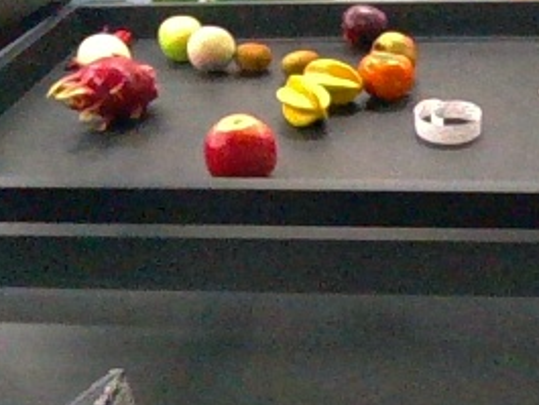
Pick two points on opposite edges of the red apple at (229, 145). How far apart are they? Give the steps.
True span ~ 9.1 cm
Edges: (204, 145), (275, 145)
Apparent span = 275 - 204 = 71 px
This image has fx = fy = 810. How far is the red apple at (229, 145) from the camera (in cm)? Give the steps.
Distance = focal length * true span / apparent span = 810 * 9.1 / 71 = 103.8 cm
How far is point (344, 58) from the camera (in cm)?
143.3
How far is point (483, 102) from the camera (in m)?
1.26
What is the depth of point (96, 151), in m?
1.15
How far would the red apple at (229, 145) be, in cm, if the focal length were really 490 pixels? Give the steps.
Distance = focal length * true span / apparent span = 490 * 9.1 / 71 = 62.8 cm
